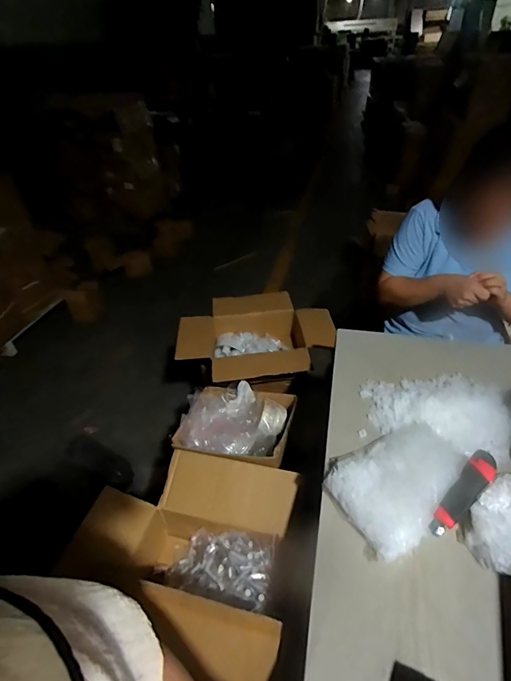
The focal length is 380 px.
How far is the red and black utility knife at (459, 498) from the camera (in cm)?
57.0
